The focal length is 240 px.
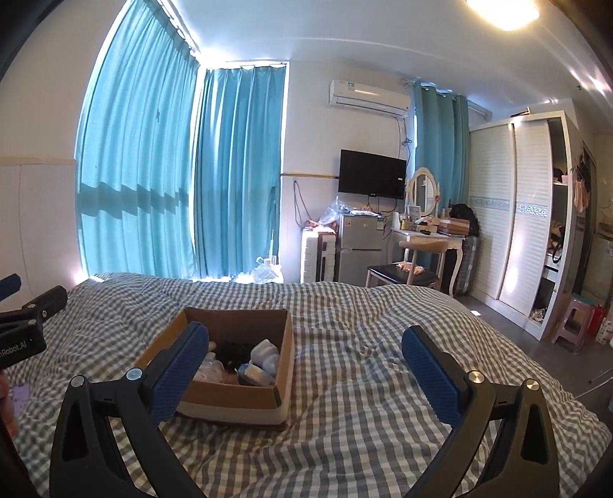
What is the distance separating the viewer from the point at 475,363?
323mm

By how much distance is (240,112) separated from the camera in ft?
6.833

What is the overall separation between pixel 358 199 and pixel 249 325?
2131 millimetres

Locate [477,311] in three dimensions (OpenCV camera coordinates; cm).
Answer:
(177.7, 56.2, 192.9)

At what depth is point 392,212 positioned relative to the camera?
7.801 ft

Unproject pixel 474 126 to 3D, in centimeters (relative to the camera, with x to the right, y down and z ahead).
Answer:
(209.5, -163.8, 204.8)

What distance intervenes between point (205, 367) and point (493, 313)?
8.634 ft

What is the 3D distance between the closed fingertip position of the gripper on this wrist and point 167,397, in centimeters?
8.5

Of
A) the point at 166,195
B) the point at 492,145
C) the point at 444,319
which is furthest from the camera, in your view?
the point at 492,145

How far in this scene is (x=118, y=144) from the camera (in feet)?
3.003

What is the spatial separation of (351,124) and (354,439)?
253.4cm

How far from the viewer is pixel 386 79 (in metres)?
2.012

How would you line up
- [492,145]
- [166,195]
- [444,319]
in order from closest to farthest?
[444,319] → [166,195] → [492,145]

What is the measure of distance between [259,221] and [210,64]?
1.935 meters

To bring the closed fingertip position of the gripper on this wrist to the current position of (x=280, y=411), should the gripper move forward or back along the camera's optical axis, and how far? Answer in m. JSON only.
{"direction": "forward", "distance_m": 0.132}

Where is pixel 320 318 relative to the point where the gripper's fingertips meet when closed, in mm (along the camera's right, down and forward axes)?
(34, 119, 462)

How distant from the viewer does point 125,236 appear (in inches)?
44.16

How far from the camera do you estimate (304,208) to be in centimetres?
234.3

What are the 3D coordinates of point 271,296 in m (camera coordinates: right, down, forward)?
(-0.103, 0.116, 0.695)

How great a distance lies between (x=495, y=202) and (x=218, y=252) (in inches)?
123.14

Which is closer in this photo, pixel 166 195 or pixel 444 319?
pixel 444 319

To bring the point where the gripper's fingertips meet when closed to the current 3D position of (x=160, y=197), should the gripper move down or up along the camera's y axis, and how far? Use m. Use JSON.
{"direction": "up", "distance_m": 0.490}

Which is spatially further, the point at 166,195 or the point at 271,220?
the point at 271,220

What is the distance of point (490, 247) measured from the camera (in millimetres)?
2045

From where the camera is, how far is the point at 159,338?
325mm

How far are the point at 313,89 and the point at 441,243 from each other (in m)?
1.968
